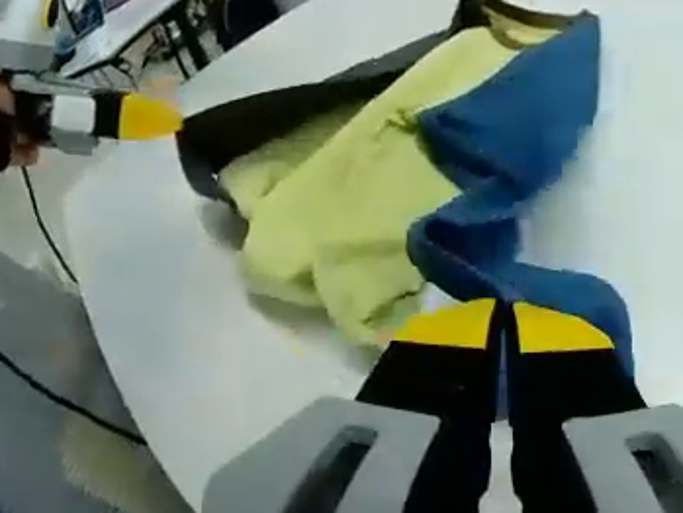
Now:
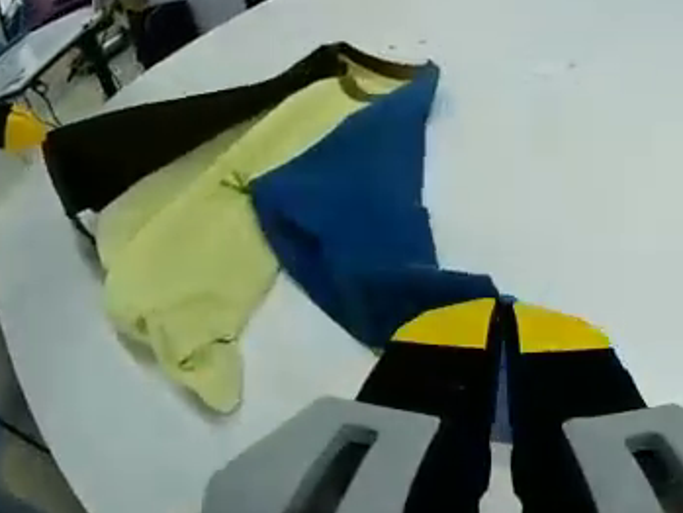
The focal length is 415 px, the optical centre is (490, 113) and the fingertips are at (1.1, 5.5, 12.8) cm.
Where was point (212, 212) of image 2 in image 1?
[375, 153]
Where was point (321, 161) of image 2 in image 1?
[489, 100]
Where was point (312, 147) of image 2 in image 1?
[479, 86]
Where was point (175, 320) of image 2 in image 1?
[348, 273]
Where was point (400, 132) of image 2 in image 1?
[568, 71]
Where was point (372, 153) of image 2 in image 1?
[540, 92]
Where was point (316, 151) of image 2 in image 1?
[482, 90]
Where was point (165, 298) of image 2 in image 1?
[327, 253]
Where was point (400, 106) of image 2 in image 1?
[563, 49]
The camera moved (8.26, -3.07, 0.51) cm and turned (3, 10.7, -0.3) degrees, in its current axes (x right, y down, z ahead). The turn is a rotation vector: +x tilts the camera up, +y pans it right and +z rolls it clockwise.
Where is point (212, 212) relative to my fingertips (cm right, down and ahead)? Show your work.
Same point in image 1: (375, 153)
Lens distortion: too large to triangulate
Depth by eye ≈ 25.6 cm
Right of the camera ≈ -21.1 cm
Down from the camera ≈ 7.5 cm
From the fingertips = (right, down, depth) - fingertips = (-21.1, 7.5, 25.6) - (1.1, 5.5, 12.8) = (-22.2, 2.0, 12.8) cm
Between the fingers? no
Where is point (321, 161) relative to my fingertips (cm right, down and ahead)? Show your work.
Same point in image 1: (489, 100)
Lens distortion: too large to triangulate
Depth by eye ≈ 31.0 cm
Right of the camera ≈ -13.5 cm
Down from the camera ≈ 3.8 cm
From the fingertips = (right, down, depth) - fingertips = (-13.5, 3.8, 31.0) - (1.1, 5.5, 12.8) = (-14.6, -1.7, 18.2) cm
Between the fingers? no
